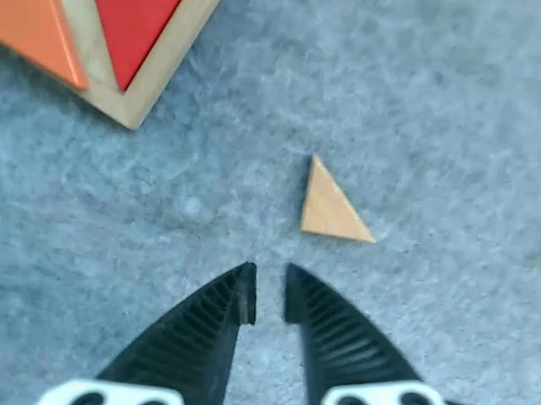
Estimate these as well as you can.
Q: Next, the distance between the flat wooden triangle at column 331, row 212 and point column 297, row 140. Report lengths in m.
A: About 0.034 meters.
Q: Calculate the distance from point column 194, row 112 to point column 125, row 182. Report lengths in m.
A: About 0.042 meters.
Q: i need the depth for the flat wooden triangle at column 331, row 212
Report lengths in m.
A: About 0.163 meters.
